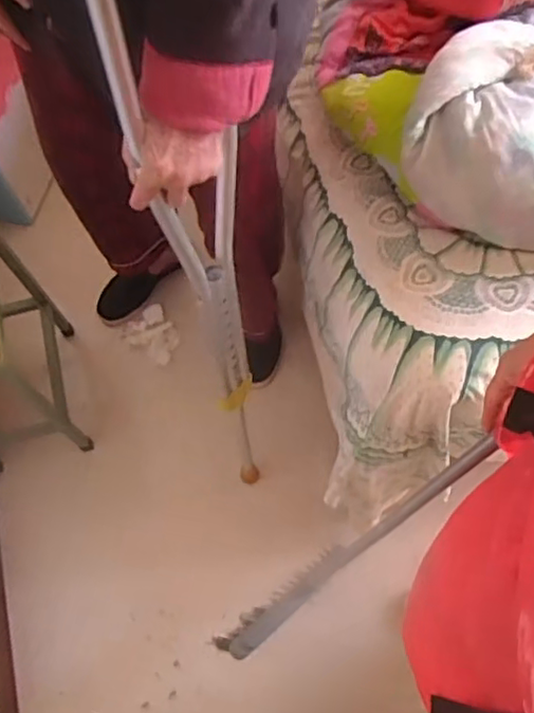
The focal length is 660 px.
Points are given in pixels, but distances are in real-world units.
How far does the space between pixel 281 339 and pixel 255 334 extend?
7.2 cm

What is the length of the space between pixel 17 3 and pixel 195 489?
0.868 m

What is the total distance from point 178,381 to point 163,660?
57.1cm

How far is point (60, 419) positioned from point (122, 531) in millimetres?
252

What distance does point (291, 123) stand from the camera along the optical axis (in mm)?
1080

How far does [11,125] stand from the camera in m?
1.444

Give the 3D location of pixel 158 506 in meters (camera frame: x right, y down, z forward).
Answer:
(-0.222, 0.308, 1.332)

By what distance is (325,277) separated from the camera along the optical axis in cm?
103.1

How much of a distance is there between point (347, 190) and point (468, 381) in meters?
0.345

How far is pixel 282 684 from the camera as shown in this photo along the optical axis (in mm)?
1138

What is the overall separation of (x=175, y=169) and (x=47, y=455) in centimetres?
87.4

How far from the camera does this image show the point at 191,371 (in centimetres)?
145.5

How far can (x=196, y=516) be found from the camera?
1322mm

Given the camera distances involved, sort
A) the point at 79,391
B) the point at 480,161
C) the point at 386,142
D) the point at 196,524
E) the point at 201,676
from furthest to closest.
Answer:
1. the point at 79,391
2. the point at 196,524
3. the point at 201,676
4. the point at 386,142
5. the point at 480,161

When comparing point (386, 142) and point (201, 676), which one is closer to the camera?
point (386, 142)

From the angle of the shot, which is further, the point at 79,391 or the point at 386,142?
the point at 79,391

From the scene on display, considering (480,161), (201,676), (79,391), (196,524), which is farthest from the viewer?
(79,391)

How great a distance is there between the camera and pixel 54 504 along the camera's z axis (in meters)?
1.305

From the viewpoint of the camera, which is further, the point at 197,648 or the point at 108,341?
the point at 108,341

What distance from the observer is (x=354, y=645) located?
115.5 cm

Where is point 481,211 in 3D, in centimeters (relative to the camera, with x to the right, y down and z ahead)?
(27.1, -18.0, 84.6)

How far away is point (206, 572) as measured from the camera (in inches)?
50.15

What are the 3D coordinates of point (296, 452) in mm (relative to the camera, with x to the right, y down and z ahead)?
(64, 207, 1390)
